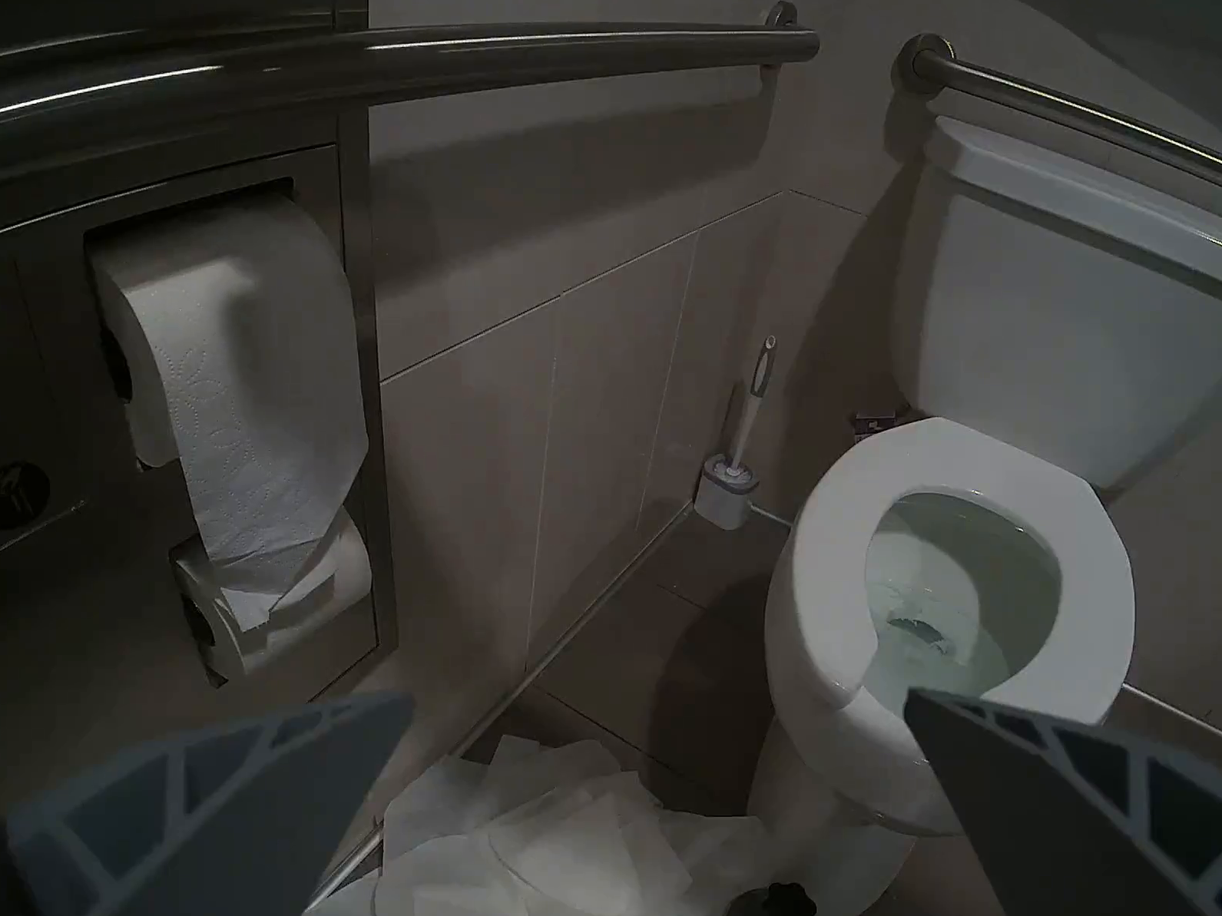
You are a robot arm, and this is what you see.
Input: how wide the thick white toilet paper roll located at x=224, y=302 is, in cm?
Output: 12.6 centimetres
